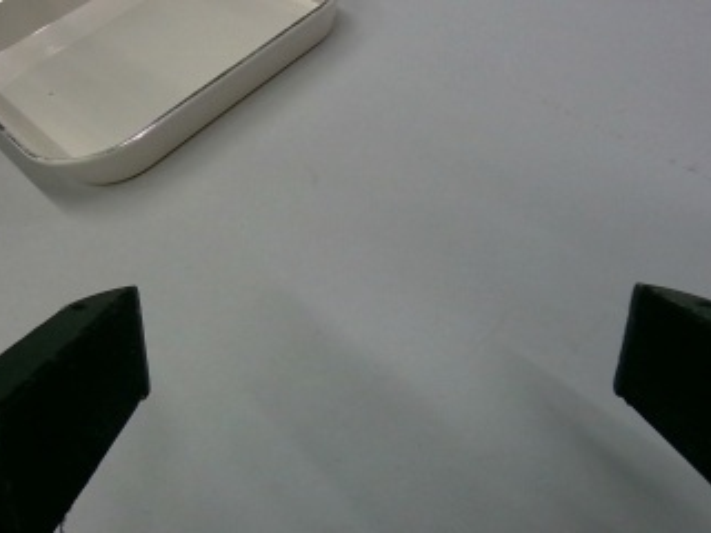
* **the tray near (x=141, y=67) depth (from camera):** 209 mm.
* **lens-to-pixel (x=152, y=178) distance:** 173 mm.
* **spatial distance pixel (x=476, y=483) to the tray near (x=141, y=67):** 208 mm.
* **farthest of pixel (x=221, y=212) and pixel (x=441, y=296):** Pixel (x=221, y=212).
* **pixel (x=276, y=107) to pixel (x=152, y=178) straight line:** 55 mm.
